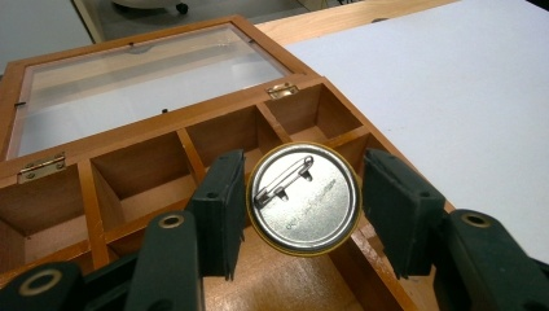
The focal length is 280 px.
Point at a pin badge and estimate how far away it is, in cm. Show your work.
Location: (302, 198)
Edges: (304, 143), (304, 255)
Size in pixels = 255 - 143 = 112 px
Real size ≈ 3.7 cm
Depth = focal length * real size / size in pixels = 280 * 3.7 / 112 = 9.2 cm
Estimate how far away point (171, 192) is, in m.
0.23
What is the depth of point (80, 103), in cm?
25.9
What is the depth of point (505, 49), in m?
0.38
